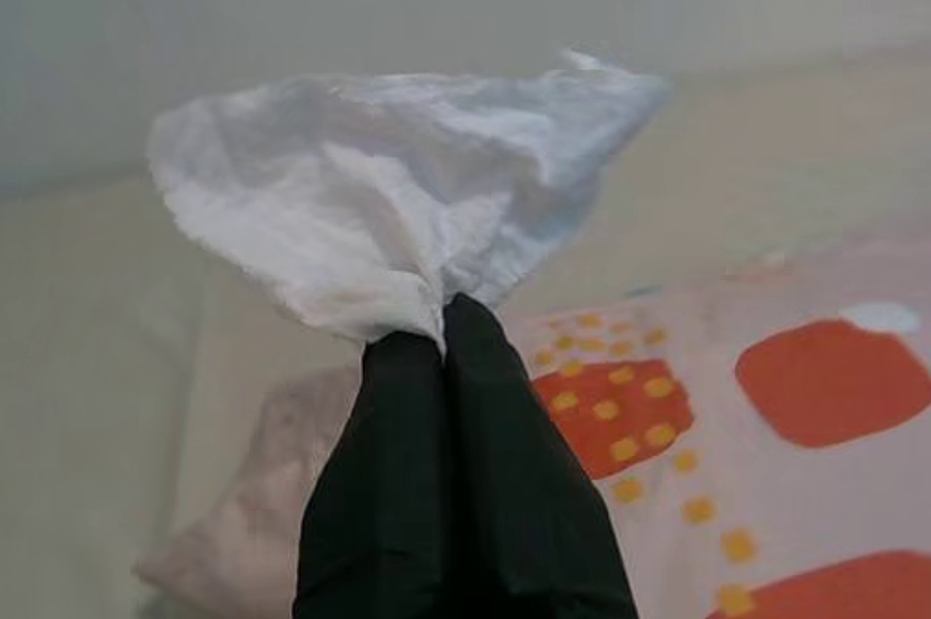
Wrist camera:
What is the longest measurement of the crumpled white tissue? Measure in m. 0.067
